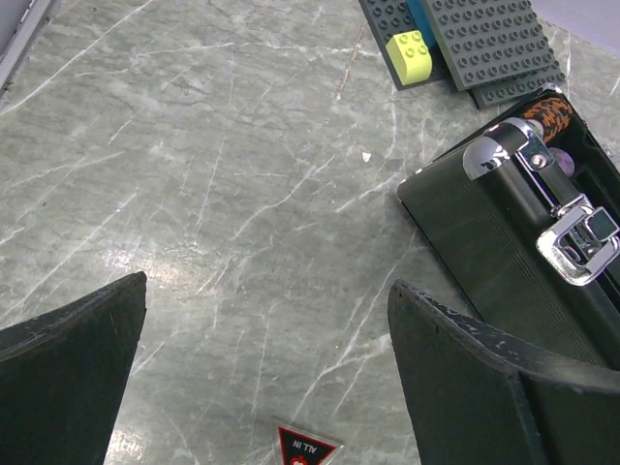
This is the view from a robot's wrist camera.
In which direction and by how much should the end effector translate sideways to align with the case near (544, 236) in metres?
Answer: 0.114 right
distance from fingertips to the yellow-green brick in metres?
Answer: 0.367
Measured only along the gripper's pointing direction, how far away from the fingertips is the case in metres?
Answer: 0.028
